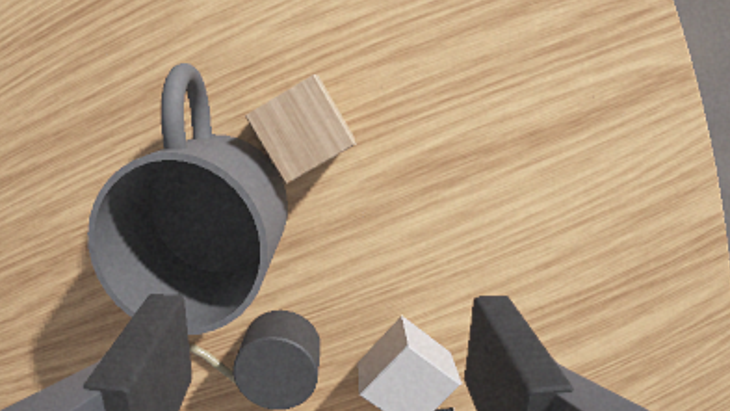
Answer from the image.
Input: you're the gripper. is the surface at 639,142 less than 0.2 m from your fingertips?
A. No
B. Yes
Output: A
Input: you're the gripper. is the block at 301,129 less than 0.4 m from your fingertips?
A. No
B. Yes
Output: B
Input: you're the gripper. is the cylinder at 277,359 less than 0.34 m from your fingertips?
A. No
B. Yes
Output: B
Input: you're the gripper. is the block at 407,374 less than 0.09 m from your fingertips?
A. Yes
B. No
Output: B
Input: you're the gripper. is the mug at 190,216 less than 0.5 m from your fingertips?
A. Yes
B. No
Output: A
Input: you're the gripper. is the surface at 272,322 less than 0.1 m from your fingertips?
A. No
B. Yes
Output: A
